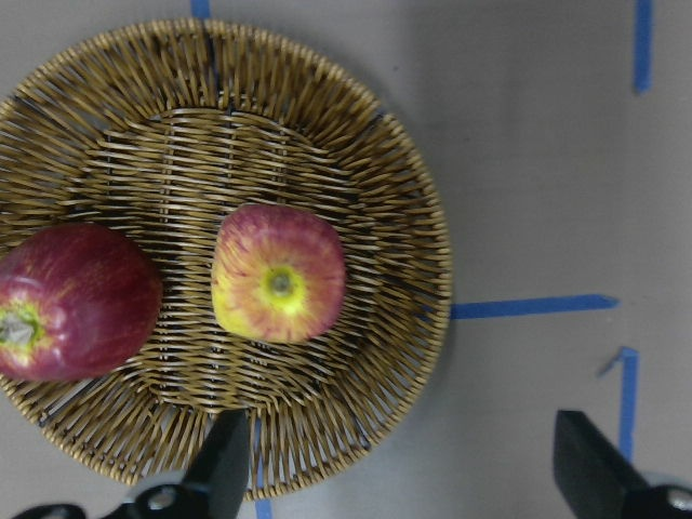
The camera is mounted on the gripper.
Work out how far the spot at pixel (175,52) is from the camera's viewpoint.
a) 5 in
b) 9 in
c) 2 in
d) 3 in
Answer:
b
Work out how far the spot at pixel (530,175) is from the camera's viewpoint.
a) 11 in
b) 7 in
Answer:
a
Work out how far the spot at pixel (331,175) is from the camera's viewpoint.
a) 98 in
b) 47 in
c) 11 in
d) 23 in
Answer:
c
Work out how far the spot at pixel (598,239) is from the camera's viewpoint.
a) 20 in
b) 33 in
c) 12 in
d) 7 in
Answer:
c
Work out how far the spot at pixel (202,423) is from the camera's viewpoint.
a) 12 in
b) 18 in
Answer:
a
Work out how far the spot at pixel (634,233) is from the camera's viewpoint.
a) 12 in
b) 6 in
Answer:
a
Give me the direct distance from the spot at pixel (202,423) to the spot at pixel (530,175).
a) 9 in
b) 16 in
Answer:
a
